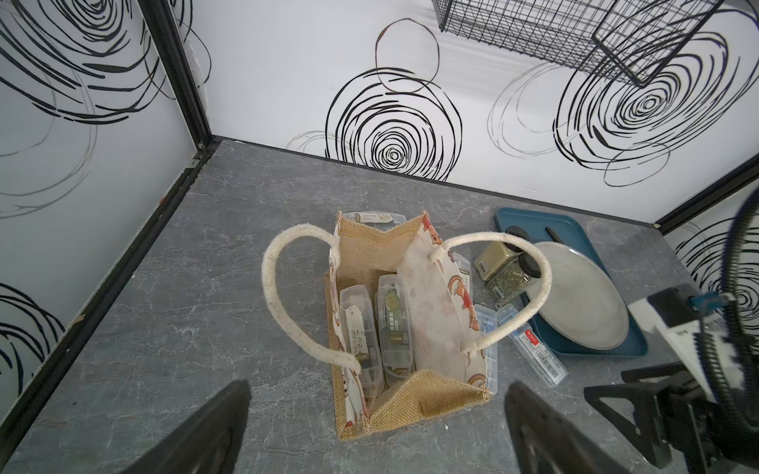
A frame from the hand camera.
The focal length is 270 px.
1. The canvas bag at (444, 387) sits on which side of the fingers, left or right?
right
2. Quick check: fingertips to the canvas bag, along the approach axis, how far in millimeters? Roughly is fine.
104mm
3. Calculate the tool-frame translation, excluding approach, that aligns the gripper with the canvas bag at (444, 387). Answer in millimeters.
64mm right / 145mm down
